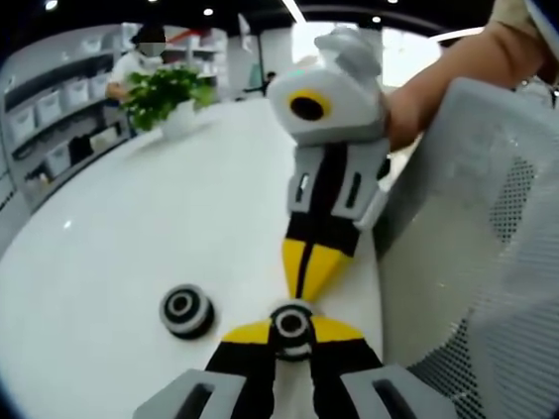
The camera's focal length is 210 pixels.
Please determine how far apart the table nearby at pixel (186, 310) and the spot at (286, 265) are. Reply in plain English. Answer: The real-world distance between the table nearby at pixel (186, 310) and the spot at (286, 265) is approximately 8.1 centimeters.
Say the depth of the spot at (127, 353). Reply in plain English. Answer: The spot at (127, 353) lies at roughly 11.0 centimeters from the camera.
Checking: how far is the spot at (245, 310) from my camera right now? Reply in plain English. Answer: The distance between the camera and the spot at (245, 310) comes out to 14.9 centimeters.
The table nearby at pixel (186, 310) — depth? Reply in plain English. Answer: Relative to the camera, the table nearby at pixel (186, 310) sits at a depth of 12.7 centimeters.
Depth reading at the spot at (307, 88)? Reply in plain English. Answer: The image puts the spot at (307, 88) at a depth of 11.3 centimeters.
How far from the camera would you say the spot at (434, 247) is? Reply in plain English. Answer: Relative to the camera, the spot at (434, 247) sits at a depth of 15.2 centimeters.
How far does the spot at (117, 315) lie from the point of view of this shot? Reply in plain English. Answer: The spot at (117, 315) lies at roughly 14.0 centimeters from the camera.
